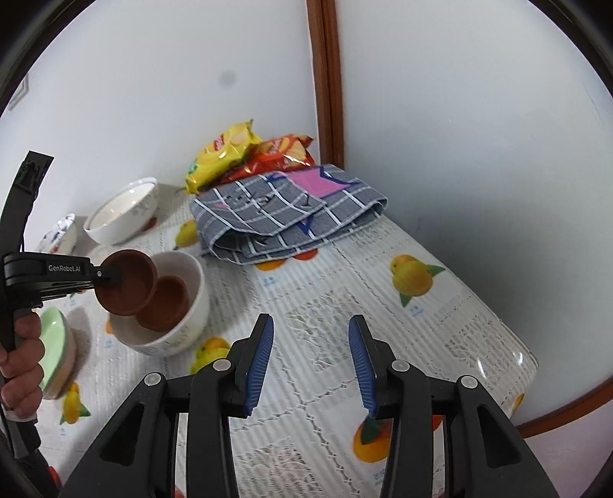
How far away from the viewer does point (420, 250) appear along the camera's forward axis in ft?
0.969

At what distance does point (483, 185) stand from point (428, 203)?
5.31 inches

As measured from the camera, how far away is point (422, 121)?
0.331 meters

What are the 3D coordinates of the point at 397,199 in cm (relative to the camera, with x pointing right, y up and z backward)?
(19.0, 13.7, -48.7)

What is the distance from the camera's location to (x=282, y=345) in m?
0.218

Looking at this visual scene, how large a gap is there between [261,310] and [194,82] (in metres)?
0.513

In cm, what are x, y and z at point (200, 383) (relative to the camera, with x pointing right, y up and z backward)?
(-3.7, -4.0, -6.5)

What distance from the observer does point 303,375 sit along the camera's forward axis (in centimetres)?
19.5

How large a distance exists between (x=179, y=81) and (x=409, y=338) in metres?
0.629

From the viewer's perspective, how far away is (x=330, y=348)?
212 mm

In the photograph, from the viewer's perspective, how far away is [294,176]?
373mm

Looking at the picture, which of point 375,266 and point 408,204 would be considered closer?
point 375,266

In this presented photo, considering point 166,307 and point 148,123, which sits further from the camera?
point 148,123

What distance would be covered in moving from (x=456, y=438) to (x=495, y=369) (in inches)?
8.09

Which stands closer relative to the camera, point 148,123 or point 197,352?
point 197,352

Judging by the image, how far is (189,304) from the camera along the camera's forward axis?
0.218m

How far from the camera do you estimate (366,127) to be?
473mm

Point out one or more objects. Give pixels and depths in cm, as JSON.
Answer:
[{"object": "white bowl", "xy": [194, 308], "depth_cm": 18.5}, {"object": "held brown bowl", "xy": [130, 283], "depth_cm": 18.8}]
